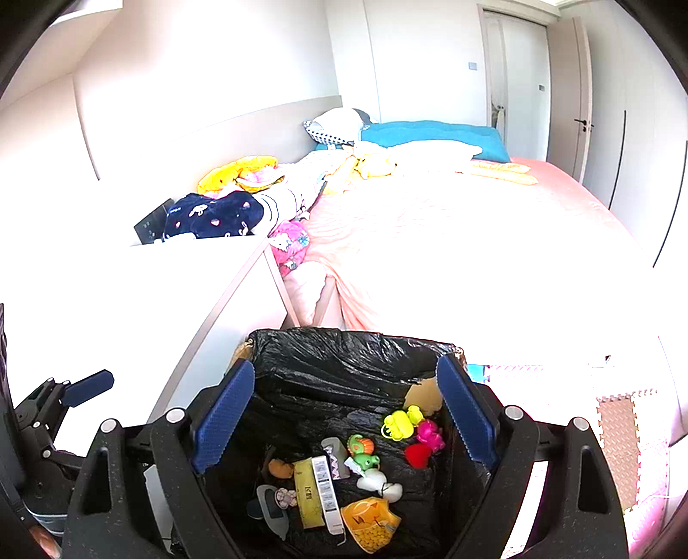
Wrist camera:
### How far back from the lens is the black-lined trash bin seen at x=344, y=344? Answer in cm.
36.5

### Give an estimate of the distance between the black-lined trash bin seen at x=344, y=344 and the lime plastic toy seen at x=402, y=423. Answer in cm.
19.1

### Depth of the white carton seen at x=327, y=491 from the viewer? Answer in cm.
34.1

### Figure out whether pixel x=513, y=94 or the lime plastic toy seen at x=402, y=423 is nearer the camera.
lime plastic toy seen at x=402, y=423

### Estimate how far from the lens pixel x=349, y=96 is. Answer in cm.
219.2

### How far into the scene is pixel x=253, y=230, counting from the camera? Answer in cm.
64.8

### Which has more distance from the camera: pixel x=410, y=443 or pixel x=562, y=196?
pixel x=562, y=196

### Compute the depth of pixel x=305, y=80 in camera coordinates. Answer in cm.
146.9

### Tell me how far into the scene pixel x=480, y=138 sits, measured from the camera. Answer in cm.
136.6

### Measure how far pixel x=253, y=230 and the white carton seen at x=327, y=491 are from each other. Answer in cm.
61.5

